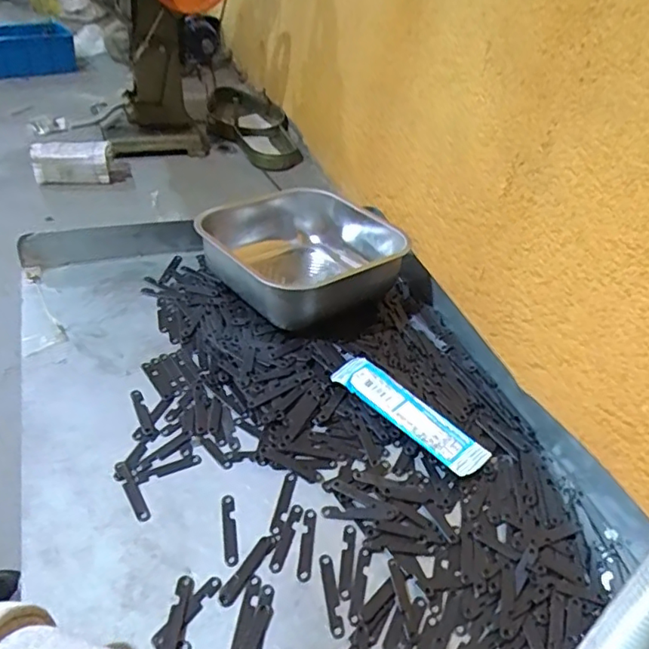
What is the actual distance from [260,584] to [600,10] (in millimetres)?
1308

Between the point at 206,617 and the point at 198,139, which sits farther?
the point at 198,139

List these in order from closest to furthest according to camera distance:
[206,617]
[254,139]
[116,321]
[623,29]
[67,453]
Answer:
[206,617], [67,453], [116,321], [623,29], [254,139]

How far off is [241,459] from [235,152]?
91.23 inches

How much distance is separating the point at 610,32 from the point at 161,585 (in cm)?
130.5

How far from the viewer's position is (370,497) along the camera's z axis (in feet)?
1.388

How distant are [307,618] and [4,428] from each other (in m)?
1.521

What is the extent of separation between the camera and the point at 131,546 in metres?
0.376

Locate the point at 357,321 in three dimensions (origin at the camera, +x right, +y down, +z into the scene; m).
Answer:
(0.032, -0.003, 0.568)

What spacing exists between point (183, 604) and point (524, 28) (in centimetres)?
143.1

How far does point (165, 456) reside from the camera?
0.434 metres

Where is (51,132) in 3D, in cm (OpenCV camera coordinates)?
(-101.5, -71.4, 214.8)

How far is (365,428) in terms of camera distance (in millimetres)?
471

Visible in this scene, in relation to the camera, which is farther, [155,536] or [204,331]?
[204,331]

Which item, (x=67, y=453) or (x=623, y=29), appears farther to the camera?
(x=623, y=29)

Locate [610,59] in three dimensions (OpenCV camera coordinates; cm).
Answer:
(57.6, -53.4, 116.2)

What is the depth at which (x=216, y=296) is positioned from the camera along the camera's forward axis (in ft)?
1.923

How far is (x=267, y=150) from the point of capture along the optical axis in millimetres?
2563

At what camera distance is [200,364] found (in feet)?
1.701

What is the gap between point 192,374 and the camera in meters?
0.503

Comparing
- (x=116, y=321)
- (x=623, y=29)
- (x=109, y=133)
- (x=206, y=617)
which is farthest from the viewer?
(x=109, y=133)

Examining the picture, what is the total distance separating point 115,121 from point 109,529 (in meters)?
2.347

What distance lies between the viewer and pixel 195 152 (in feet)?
8.378
